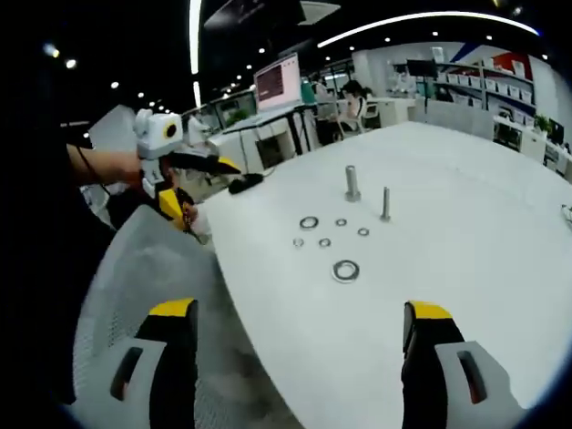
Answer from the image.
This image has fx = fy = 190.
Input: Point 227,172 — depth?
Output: 33 cm from the camera.
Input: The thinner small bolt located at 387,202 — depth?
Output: 27 cm from the camera.
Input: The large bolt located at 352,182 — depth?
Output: 34 cm from the camera.
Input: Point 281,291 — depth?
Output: 23 cm from the camera.
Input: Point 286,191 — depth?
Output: 46 cm from the camera.
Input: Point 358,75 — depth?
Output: 320 cm from the camera.
